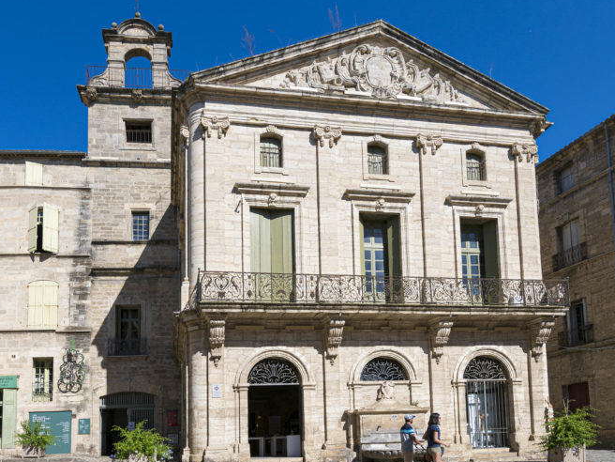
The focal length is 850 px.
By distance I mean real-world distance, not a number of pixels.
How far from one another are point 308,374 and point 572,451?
20.3 feet

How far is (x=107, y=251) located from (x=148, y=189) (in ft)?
9.08

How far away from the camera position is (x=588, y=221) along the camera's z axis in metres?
30.4

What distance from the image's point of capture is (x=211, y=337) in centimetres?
1943

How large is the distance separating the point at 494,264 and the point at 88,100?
670 inches

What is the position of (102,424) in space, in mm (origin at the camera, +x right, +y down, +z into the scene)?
(-7125, 6733, 29435)

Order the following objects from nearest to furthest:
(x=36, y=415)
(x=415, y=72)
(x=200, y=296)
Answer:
(x=200, y=296) → (x=415, y=72) → (x=36, y=415)

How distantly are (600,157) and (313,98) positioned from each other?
42.5 ft

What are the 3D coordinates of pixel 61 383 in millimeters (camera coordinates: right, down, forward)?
(-8495, 5259, 29132)

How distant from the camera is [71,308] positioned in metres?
29.9

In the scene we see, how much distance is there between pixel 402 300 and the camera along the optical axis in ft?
69.6

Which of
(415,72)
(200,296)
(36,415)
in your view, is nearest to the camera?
(200,296)

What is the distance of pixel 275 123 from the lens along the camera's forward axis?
849 inches

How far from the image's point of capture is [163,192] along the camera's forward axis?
31447 mm

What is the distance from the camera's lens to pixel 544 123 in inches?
936

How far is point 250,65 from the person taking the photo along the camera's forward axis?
2153 centimetres

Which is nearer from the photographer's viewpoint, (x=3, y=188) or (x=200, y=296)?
(x=200, y=296)

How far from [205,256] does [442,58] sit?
28.2 ft

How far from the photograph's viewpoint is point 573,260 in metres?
31.3

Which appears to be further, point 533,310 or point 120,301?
point 120,301

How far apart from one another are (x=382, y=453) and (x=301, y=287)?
13.8 feet

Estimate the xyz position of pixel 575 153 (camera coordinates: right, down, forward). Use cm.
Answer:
(978, -284, 3158)

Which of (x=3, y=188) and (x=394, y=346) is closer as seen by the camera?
(x=394, y=346)
